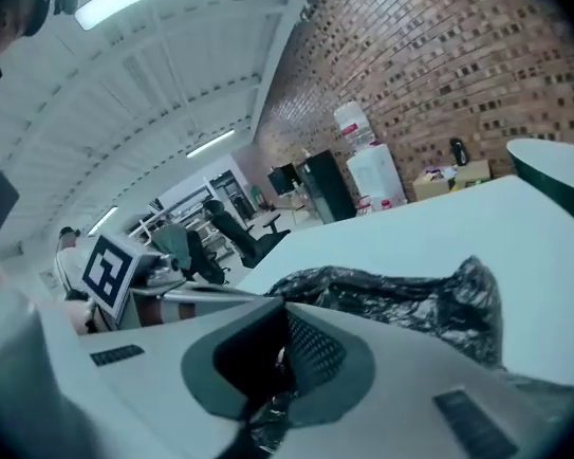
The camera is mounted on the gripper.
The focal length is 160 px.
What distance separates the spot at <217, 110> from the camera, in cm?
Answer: The spot at <217, 110> sits about 235.1 centimeters away.
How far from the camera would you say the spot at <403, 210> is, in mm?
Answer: Close to 366 millimeters.
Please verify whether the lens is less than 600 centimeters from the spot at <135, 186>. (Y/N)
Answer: Y
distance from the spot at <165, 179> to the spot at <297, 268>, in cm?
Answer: ~417.9 centimeters
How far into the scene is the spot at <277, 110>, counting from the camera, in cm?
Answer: It's roughly 219.5 centimeters from the lens.
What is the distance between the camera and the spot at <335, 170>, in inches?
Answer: Estimated at 76.2 inches.
